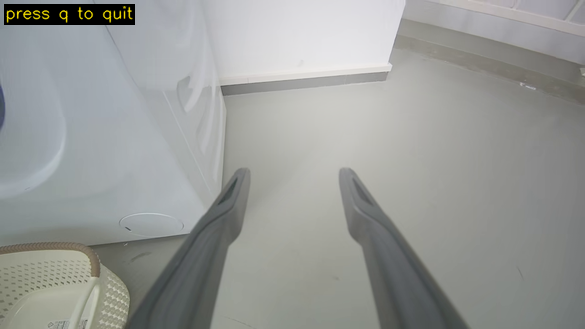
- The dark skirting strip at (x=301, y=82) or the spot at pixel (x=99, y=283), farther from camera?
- the dark skirting strip at (x=301, y=82)
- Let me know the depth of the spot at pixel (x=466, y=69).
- 103.7 cm
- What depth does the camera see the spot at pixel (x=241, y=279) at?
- 46.3 cm
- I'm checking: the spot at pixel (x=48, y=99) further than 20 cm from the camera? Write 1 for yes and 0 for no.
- 1
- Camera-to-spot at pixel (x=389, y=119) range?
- 80.1 cm
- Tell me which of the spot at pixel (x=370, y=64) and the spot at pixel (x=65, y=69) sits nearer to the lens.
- the spot at pixel (x=65, y=69)
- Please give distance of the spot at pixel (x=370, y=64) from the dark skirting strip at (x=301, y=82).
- 28.3 cm
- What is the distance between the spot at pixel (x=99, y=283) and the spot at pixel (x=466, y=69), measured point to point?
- 146.0 cm
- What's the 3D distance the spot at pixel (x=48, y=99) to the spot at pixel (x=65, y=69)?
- 6.9 cm
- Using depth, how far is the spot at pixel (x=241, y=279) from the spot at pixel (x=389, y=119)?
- 68.9 cm
